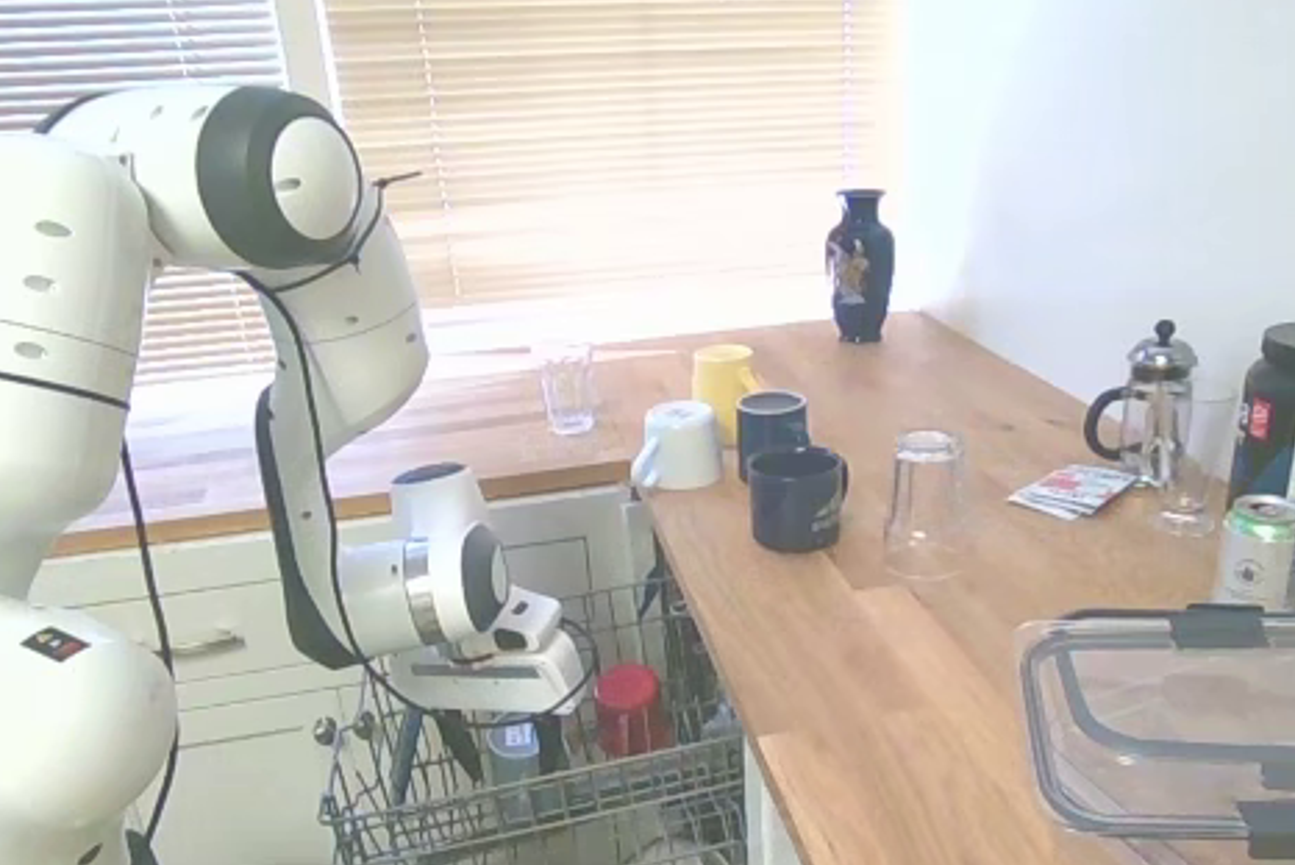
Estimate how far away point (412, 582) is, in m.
0.895
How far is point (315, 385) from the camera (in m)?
0.785
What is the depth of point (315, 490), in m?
0.900
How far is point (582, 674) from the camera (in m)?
1.056
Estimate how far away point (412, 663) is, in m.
1.078
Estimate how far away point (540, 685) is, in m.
1.043
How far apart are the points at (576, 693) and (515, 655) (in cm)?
7.1
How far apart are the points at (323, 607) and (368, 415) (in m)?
0.186
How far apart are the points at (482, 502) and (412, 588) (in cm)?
12.6
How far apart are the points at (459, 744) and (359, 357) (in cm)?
48.6
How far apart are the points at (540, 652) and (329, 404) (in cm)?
32.5
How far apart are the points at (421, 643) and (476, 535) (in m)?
0.104
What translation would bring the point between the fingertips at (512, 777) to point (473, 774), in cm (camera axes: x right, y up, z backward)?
-4.1, 0.3, -0.1
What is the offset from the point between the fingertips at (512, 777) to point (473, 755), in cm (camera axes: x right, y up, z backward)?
-4.1, 2.3, -0.2
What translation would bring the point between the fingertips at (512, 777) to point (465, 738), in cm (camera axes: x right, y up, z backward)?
-4.6, 4.3, 1.4
